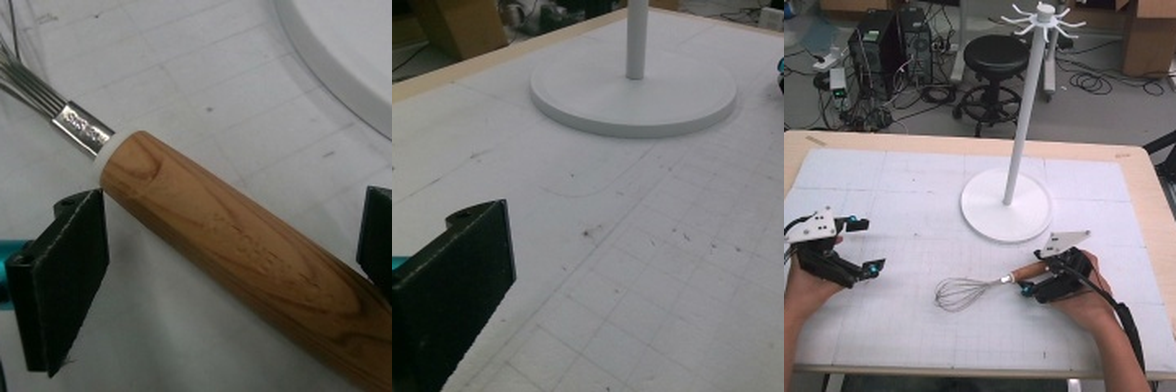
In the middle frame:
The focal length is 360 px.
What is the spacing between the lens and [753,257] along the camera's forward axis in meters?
0.190

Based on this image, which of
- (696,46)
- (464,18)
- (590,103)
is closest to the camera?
(590,103)

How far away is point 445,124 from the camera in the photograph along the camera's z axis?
0.320 m

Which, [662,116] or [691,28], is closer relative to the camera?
[662,116]

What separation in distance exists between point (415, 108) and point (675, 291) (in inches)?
11.36

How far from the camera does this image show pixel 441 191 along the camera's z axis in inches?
9.87

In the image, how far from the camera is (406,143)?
0.986 ft

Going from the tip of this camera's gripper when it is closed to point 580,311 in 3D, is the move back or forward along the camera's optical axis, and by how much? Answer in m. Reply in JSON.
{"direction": "forward", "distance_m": 0.064}

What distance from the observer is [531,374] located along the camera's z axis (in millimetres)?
153

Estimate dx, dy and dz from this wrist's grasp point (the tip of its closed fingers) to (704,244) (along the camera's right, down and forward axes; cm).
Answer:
(4.0, 2.1, 9.0)

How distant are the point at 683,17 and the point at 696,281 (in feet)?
1.810

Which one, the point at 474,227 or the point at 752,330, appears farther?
the point at 752,330

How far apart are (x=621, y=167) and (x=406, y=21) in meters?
2.593

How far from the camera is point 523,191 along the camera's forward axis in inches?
9.70

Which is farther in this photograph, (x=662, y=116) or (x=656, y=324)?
(x=662, y=116)

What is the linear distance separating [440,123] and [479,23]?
6.331 ft

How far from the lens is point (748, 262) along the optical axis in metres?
0.188

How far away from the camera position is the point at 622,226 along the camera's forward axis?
0.216 meters

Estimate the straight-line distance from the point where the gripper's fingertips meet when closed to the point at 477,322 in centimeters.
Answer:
6.3

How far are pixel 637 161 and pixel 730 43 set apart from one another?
1.095ft

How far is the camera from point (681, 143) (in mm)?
284

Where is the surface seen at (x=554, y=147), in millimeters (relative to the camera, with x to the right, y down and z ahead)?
(-25, -38, 286)

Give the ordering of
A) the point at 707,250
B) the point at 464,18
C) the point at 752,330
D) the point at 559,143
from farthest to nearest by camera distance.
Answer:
1. the point at 464,18
2. the point at 559,143
3. the point at 707,250
4. the point at 752,330

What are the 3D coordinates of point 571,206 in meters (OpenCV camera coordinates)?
(-0.010, 0.007, 0.232)

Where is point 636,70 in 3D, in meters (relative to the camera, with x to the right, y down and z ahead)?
(0.049, -0.126, 0.353)

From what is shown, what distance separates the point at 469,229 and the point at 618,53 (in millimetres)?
390

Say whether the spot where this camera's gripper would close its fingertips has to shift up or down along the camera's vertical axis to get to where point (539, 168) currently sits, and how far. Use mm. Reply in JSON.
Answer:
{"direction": "up", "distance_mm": 27}
